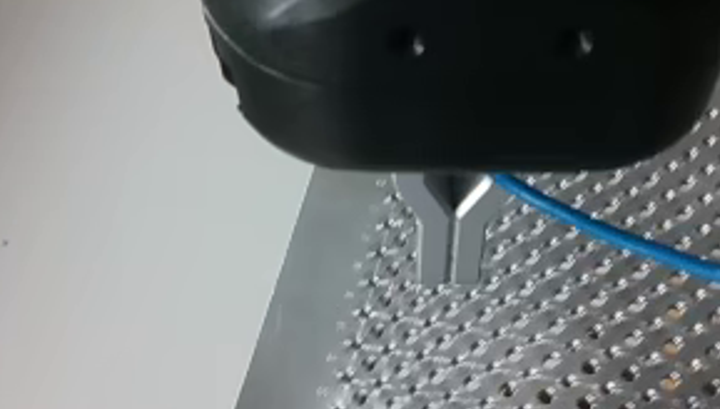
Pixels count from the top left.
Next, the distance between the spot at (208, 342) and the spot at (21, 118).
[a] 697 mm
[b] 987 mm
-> a
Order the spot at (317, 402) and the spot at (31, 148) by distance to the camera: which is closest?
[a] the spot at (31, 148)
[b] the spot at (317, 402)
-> b
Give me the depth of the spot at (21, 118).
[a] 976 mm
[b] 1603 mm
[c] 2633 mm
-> b
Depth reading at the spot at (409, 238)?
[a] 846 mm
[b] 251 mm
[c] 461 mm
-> c
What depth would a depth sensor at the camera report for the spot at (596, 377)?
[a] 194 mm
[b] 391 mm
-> b
